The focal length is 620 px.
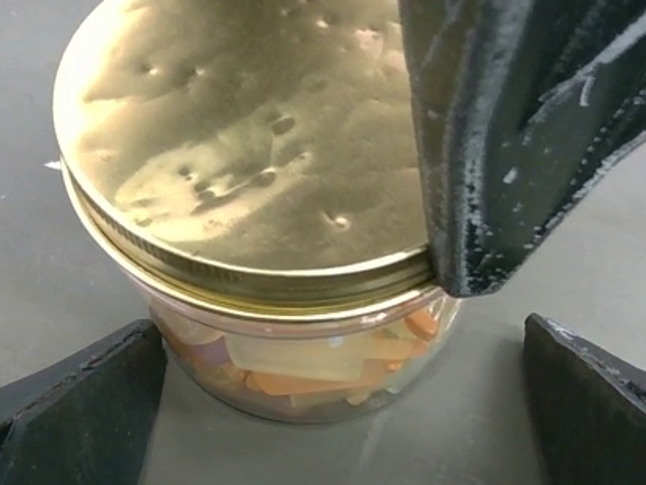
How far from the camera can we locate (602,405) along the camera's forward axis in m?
0.10

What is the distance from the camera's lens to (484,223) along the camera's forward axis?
0.07m

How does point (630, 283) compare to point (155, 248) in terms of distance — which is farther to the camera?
point (630, 283)

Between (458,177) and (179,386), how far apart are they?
10.5 cm

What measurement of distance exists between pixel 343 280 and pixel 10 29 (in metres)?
0.19

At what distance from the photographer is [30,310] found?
16.1 centimetres

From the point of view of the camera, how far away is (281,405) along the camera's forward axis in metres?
0.13

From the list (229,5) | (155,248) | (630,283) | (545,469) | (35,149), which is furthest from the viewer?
(35,149)

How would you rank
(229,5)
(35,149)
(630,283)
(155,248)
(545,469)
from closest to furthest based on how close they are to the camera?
(155,248)
(229,5)
(545,469)
(630,283)
(35,149)

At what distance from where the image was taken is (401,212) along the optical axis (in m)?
0.09

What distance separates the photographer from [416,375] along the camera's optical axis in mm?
142

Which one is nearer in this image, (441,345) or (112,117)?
(112,117)

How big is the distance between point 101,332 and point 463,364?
0.09 meters

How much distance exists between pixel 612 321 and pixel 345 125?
9.6 cm

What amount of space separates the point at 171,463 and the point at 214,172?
0.253 ft

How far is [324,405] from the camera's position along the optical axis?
13.0cm

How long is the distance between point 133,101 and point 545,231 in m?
0.07

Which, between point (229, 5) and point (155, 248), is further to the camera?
point (229, 5)

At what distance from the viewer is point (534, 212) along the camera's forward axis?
8.0 centimetres

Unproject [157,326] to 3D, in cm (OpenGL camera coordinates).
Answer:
(-3.6, -1.8, -13.5)

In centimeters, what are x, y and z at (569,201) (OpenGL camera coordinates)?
(3.4, 0.6, -8.4)

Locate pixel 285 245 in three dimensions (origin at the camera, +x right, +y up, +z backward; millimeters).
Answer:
(-5, 0, -87)

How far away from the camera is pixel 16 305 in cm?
16.2
